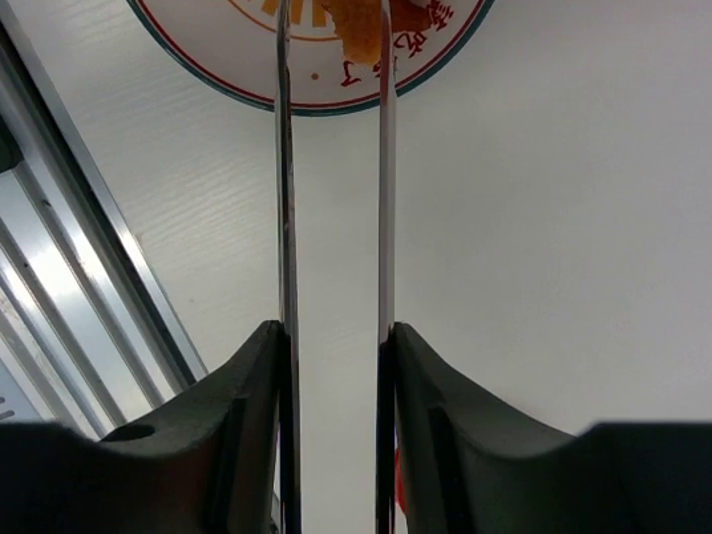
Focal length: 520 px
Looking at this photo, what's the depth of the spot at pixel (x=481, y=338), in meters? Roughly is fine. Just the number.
0.35
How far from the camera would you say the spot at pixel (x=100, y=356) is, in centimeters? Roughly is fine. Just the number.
33
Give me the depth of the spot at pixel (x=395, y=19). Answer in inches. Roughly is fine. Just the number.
10
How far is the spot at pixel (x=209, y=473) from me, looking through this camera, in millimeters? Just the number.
67
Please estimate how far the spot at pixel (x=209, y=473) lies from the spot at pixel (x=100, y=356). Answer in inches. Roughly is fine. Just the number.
12
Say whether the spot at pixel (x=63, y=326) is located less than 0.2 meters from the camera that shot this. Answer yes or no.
No
